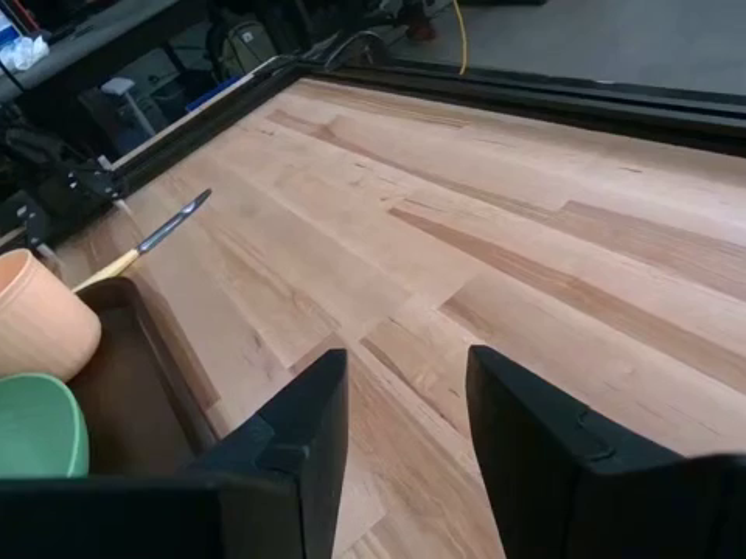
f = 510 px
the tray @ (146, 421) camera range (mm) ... 332
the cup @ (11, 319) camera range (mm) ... 351
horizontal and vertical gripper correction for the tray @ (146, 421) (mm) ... 150 left and 149 down
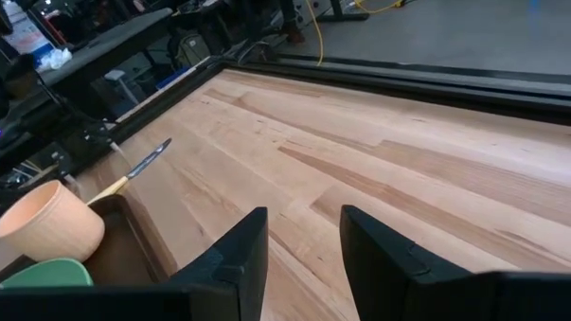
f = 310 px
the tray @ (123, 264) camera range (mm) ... 358
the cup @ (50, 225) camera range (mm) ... 347
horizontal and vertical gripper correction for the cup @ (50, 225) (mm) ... 265 left and 131 down
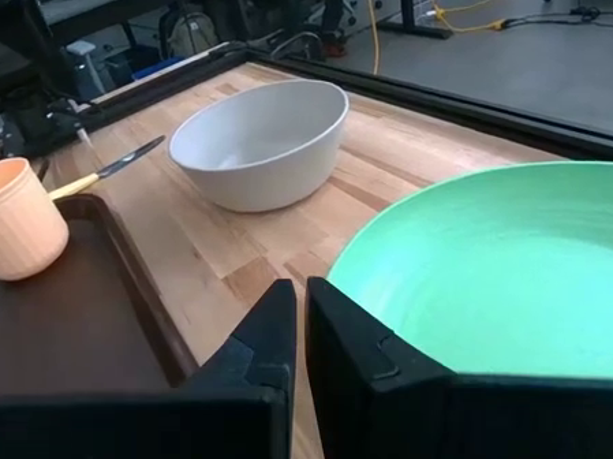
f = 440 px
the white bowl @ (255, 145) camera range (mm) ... 484
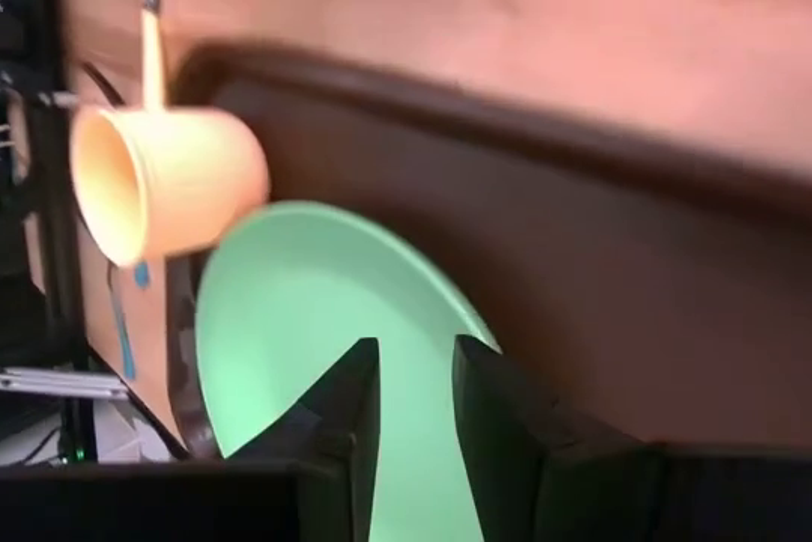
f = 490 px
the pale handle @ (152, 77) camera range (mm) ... 370
